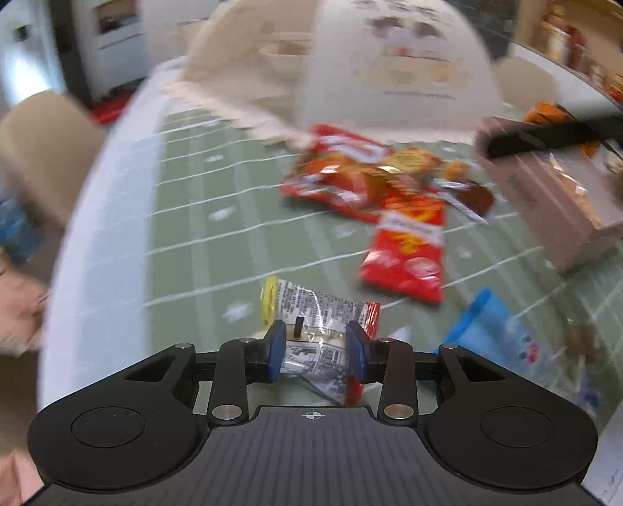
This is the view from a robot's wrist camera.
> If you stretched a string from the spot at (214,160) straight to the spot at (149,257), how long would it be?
0.142 meters.
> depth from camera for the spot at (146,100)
0.471 meters.
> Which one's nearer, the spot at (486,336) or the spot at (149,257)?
The spot at (486,336).
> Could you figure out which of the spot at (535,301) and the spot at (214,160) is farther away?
The spot at (214,160).
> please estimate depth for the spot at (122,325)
0.180 meters.
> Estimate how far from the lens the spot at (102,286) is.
0.199 meters.
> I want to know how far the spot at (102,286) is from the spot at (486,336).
0.303 meters.
